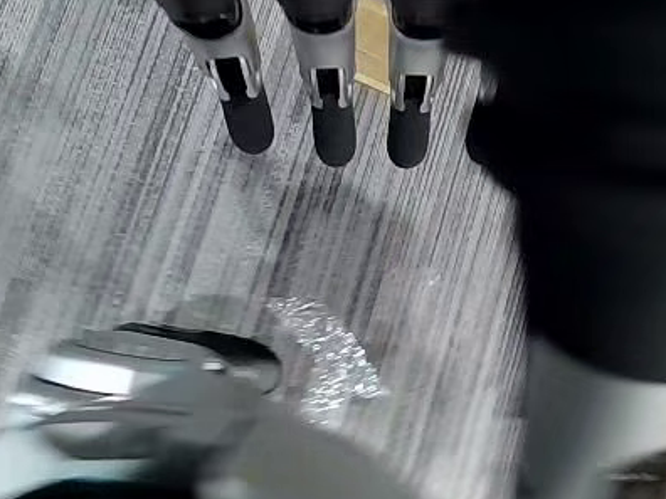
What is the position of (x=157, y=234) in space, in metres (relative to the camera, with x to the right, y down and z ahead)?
(-0.192, -0.015, 0.596)

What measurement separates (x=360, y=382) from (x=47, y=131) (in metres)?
0.450

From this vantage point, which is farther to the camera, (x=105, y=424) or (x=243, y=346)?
(x=243, y=346)

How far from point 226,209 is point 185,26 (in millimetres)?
503

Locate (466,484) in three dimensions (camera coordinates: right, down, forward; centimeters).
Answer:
(16.1, 28.5, 58.5)

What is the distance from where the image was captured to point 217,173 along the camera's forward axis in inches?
23.92

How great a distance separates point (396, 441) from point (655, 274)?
0.572 meters

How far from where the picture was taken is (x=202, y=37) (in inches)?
4.54

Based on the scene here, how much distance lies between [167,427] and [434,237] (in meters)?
0.443

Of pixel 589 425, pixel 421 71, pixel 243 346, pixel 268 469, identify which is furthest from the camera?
pixel 243 346

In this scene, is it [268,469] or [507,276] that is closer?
[268,469]

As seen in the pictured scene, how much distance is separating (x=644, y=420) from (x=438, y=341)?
1.722 ft

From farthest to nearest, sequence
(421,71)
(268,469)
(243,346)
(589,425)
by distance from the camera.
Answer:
(243,346) → (268,469) → (421,71) → (589,425)

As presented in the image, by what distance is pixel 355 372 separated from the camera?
1.926 ft

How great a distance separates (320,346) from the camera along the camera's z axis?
0.590m

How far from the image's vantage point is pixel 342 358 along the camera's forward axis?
1.931 feet

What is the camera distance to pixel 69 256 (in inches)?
23.80

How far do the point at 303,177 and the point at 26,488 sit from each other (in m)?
0.457

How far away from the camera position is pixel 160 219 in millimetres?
598

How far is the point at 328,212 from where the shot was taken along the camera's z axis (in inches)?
24.19

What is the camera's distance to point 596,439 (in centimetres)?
8.9

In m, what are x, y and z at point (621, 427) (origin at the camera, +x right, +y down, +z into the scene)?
(0.052, 0.032, 0.085)

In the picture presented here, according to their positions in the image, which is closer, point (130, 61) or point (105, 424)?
point (105, 424)
